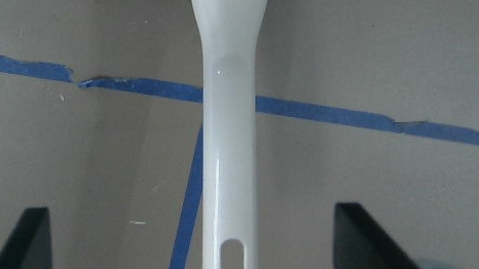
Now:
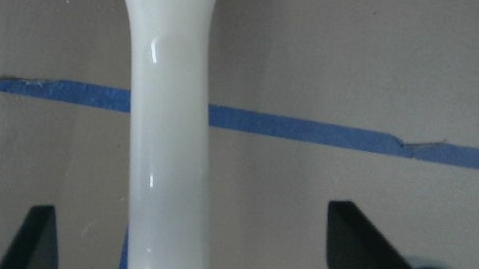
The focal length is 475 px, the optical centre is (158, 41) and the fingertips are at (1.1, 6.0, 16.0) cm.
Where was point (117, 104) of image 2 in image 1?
[181, 95]
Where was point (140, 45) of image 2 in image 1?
[209, 63]
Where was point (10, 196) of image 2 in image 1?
[102, 163]
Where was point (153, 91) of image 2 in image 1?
[219, 98]
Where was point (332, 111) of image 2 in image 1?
[340, 98]
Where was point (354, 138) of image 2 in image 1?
[357, 118]
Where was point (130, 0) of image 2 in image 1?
[202, 31]
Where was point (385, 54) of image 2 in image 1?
[381, 56]
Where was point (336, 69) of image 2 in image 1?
[344, 67]
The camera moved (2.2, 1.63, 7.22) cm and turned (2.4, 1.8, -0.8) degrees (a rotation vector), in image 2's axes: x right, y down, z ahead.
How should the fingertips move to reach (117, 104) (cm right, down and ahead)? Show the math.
Match in image 1: (181, 95)
Lens distortion: small
Corrected for the turn = (181, 95) rotated by (-2.4, -1.8, 0.8) degrees = (165, 115)
Parallax in x = 165 - 117 = 48 px
Pixels from centre = 165 - 158 = 7 px
Depth = (focal length * move right - pixels from centre * move ahead) / parallax = (475 * 2.2 - 7 * 7.22) / 48 = (1045 - 50.54) / 48 = 994.46 / 48 = 20.7 cm
Right of the camera = (x - centre x) * depth / focal length = (117 - 158) * 20.7 / 475 = -1.8 cm
Down from the camera = (y - centre y) * depth / focal length = (104 - 41) * 20.7 / 475 = 2.7 cm
Offset = (right, down, depth) - fingertips = (-1.8, 2.7, 20.7) - (1.1, 6.0, 16.0) = (-2.9, -3.3, 4.7) cm
Between the fingers? no
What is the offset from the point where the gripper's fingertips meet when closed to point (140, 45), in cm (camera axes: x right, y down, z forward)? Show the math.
Match in image 1: (209, 63)
Lens distortion: small
Corrected for the turn = (209, 63) rotated by (-2.4, -1.8, 0.8) degrees = (194, 84)
Parallax in x = 194 - 140 = 54 px
Pixels from centre = 194 - 158 = 36 px
Depth = (focal length * move right - pixels from centre * move ahead) / parallax = (475 * 2.2 - 36 * 7.22) / 54 = (1045 - 259.92) / 54 = 785.08 / 54 = 14.5 cm
Right of the camera = (x - centre x) * depth / focal length = (140 - 158) * 14.5 / 475 = -0.5 cm
Down from the camera = (y - centre y) * depth / focal length = (45 - 41) * 14.5 / 475 = 0.1 cm
Offset = (right, down, depth) - fingertips = (-0.5, 0.1, 14.5) - (1.1, 6.0, 16.0) = (-1.6, -5.9, -1.5) cm
Between the fingers? no
